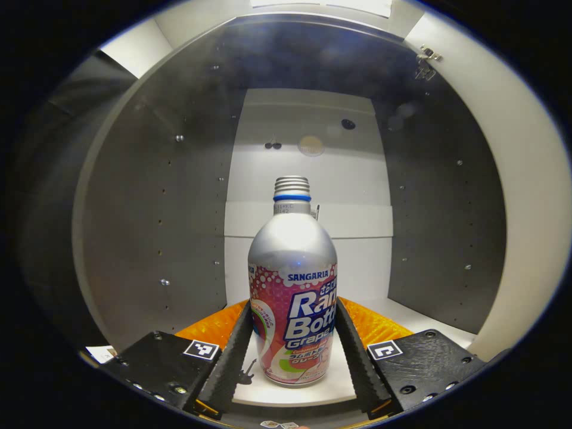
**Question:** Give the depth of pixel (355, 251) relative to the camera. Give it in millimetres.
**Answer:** 343 millimetres

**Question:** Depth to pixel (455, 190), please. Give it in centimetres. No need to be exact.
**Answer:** 18 centimetres

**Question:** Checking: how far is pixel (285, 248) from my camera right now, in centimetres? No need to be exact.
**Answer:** 10 centimetres

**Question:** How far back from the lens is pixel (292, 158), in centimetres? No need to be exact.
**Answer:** 37 centimetres

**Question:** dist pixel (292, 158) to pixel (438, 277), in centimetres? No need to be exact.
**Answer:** 36 centimetres

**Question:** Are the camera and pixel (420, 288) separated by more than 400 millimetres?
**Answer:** no

